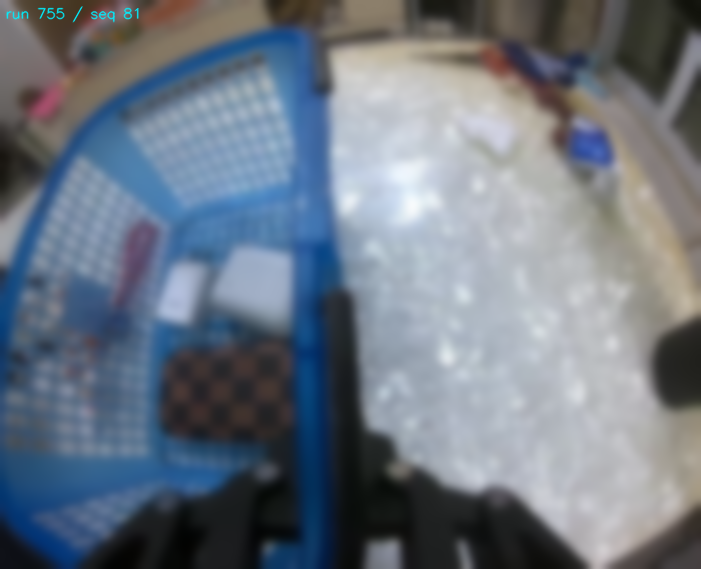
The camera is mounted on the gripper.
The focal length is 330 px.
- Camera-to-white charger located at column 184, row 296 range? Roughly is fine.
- 0.21 m
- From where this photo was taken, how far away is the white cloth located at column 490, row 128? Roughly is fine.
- 0.26 m
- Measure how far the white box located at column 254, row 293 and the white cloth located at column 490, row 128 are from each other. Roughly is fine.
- 0.25 m
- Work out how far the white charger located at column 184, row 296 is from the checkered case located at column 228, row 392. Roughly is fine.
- 0.08 m
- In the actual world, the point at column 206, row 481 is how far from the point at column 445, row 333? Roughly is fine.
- 0.19 m
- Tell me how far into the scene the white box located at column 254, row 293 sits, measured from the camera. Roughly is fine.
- 0.19 m
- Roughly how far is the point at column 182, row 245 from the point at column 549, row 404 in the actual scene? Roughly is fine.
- 0.31 m
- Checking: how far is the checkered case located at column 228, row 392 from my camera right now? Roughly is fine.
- 0.18 m
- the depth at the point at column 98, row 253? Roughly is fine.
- 0.17 m
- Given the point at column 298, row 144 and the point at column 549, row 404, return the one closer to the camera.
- the point at column 298, row 144
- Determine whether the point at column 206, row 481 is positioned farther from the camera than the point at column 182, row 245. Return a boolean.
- false
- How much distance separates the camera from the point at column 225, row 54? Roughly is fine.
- 0.15 m
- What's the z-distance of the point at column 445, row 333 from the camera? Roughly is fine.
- 0.20 m
